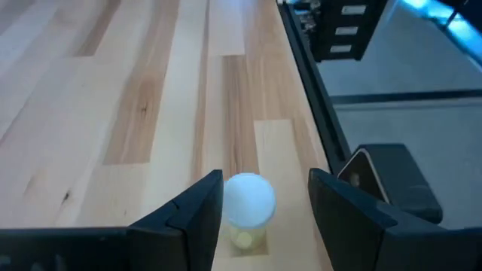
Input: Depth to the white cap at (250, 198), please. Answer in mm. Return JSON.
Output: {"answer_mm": 111}
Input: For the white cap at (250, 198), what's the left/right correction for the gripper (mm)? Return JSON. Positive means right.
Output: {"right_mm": -7}
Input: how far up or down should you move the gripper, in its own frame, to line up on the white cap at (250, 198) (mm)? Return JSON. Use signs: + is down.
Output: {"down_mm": 8}
